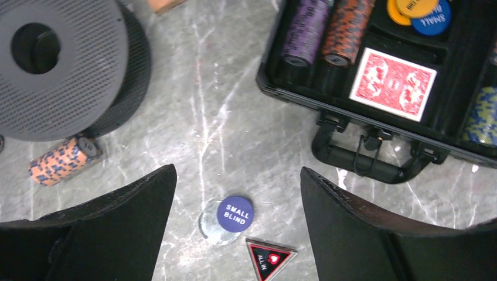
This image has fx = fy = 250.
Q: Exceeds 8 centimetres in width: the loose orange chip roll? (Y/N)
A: N
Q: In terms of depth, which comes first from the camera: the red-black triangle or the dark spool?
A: The dark spool
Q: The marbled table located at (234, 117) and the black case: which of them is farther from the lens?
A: The marbled table
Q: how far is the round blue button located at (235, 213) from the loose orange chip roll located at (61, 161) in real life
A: About 21.8 centimetres
